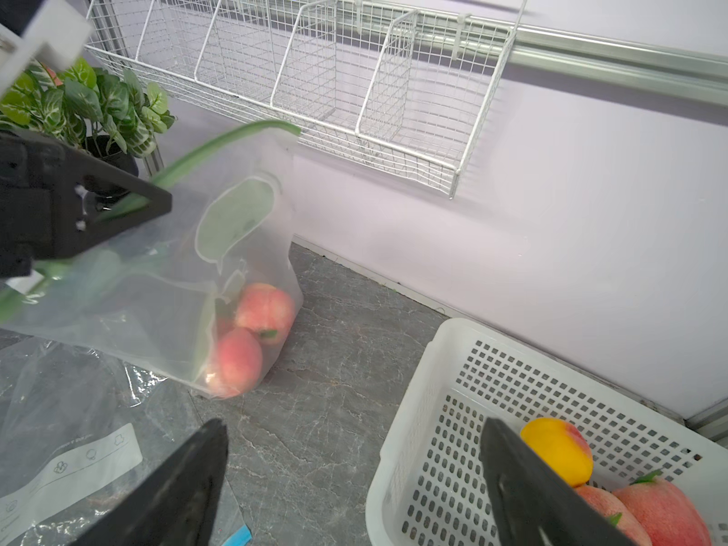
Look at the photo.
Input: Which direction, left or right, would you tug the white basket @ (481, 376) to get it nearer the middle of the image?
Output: left
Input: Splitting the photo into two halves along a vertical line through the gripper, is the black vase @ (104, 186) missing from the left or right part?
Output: right
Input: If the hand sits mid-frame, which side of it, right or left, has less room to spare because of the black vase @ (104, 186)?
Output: left
